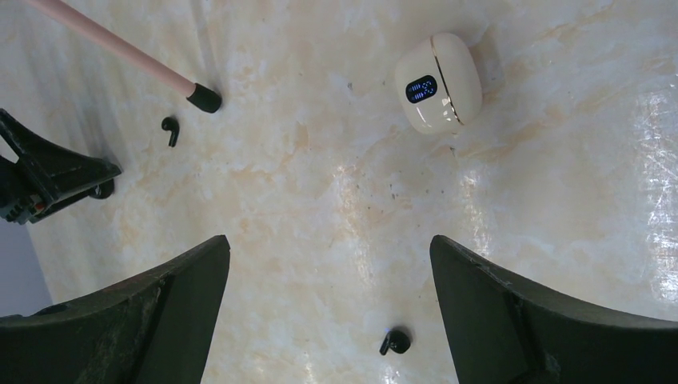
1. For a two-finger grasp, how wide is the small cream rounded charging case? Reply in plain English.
My estimate is 1.7 inches.
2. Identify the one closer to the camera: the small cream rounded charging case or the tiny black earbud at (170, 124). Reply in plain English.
That's the small cream rounded charging case.
